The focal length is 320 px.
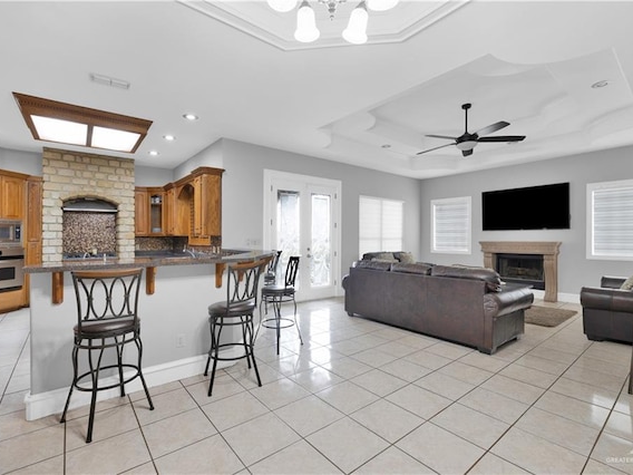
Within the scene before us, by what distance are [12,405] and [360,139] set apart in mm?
5776

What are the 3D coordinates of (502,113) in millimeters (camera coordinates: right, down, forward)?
(2808, -1882, 4874)

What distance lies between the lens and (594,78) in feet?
11.8

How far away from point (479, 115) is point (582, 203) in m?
3.02

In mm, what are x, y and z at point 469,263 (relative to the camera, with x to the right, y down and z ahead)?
(3671, 627, 7708)

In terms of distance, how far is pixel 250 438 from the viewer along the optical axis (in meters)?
2.03

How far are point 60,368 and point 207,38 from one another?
9.06 feet

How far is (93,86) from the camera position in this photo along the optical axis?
3270mm

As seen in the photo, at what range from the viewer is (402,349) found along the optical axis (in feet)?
11.9

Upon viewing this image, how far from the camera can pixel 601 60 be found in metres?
3.26

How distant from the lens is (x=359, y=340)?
3912 millimetres

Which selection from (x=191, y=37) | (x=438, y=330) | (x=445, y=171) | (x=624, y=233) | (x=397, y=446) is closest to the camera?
(x=397, y=446)

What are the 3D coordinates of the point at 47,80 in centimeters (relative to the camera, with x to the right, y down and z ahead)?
(-266, -155, 313)

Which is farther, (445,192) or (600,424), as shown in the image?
(445,192)

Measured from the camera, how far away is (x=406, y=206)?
8.30 m

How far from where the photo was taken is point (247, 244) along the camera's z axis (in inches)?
209

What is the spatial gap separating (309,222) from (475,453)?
4.67 m

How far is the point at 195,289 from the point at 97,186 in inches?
174

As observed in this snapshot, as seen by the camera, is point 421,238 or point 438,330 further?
point 421,238

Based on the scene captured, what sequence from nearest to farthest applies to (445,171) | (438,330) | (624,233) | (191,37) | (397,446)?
(397,446) < (191,37) < (438,330) < (624,233) < (445,171)

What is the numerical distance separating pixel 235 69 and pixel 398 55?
150cm

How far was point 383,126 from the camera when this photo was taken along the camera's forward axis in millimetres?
5548

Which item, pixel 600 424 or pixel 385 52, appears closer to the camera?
pixel 600 424
